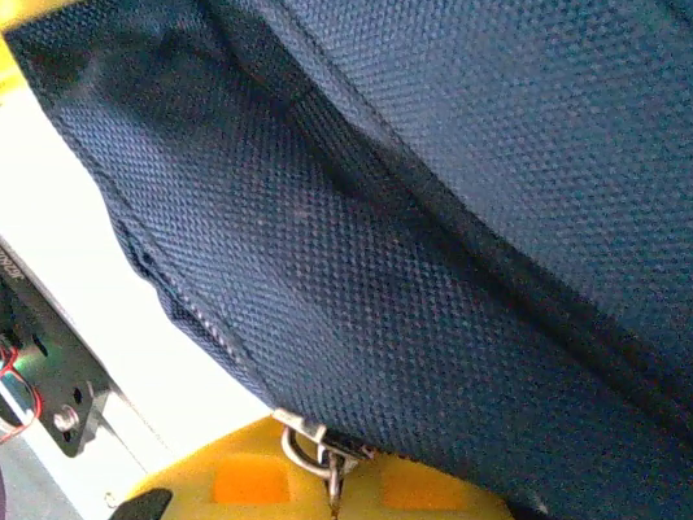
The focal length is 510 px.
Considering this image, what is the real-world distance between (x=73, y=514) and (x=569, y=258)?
358mm

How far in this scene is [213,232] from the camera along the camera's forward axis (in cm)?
6.5

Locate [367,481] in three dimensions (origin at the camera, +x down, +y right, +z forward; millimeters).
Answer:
(29, 3, 66)

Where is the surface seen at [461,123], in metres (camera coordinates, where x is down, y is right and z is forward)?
(-0.016, 0.014, 0.061)

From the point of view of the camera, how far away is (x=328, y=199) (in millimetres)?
66

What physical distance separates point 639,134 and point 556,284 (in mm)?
20

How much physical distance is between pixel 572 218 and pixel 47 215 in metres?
0.247

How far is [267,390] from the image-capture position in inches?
2.57

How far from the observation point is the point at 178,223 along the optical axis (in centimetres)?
6.7

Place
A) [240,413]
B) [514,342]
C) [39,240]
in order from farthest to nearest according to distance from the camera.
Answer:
1. [39,240]
2. [240,413]
3. [514,342]

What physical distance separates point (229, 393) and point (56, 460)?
18.6 centimetres

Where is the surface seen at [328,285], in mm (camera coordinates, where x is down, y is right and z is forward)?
(3, -2, 62)

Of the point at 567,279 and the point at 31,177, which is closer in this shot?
the point at 567,279

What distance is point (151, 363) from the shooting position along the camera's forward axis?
0.733ft

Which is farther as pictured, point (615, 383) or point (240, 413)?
point (240, 413)

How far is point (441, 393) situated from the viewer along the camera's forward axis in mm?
59

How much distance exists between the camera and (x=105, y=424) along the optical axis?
261mm

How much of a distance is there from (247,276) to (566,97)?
42 mm

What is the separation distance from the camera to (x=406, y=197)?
7.0 cm

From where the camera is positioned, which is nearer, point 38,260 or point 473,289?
point 473,289

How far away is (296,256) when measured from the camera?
63 millimetres

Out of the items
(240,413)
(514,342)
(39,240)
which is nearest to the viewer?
(514,342)
